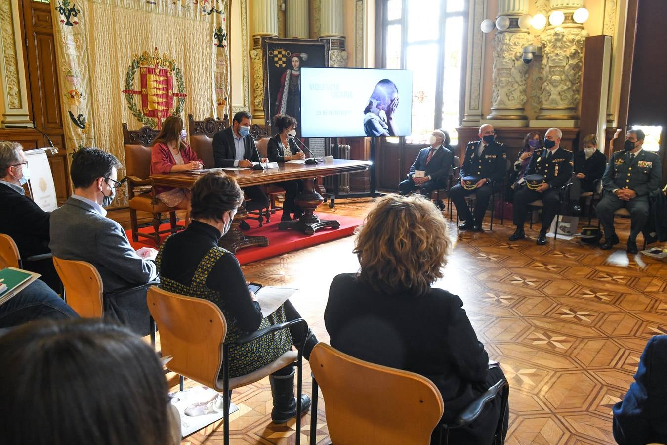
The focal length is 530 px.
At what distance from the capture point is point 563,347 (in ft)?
10.2

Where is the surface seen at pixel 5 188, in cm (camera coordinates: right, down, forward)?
(-189, -20, 305)

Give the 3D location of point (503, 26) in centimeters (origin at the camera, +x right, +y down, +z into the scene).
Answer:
(211, -243, 658)

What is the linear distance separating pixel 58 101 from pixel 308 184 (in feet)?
12.2

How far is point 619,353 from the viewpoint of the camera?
3.02 meters

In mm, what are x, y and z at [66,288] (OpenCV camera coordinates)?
(-1275, 315, 2525)

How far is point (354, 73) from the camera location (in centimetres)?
770

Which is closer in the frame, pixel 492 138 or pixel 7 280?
pixel 7 280

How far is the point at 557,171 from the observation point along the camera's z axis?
5594mm

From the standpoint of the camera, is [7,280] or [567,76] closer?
[7,280]

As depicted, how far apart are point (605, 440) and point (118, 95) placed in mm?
6547

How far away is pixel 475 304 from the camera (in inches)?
150

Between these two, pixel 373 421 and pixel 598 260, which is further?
pixel 598 260

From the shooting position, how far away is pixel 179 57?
24.2 feet

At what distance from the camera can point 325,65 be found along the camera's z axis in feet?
27.2

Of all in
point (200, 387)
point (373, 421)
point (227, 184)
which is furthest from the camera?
point (200, 387)

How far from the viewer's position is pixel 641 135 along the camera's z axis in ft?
17.1

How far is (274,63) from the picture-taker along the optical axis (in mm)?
8031

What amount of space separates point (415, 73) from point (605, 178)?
375 cm

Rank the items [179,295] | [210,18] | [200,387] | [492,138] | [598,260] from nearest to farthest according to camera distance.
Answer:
[179,295] → [200,387] → [598,260] → [492,138] → [210,18]

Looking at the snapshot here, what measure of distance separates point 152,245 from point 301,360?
3.59 metres

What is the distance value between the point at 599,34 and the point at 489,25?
1316mm

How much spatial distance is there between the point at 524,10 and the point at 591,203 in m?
2.57
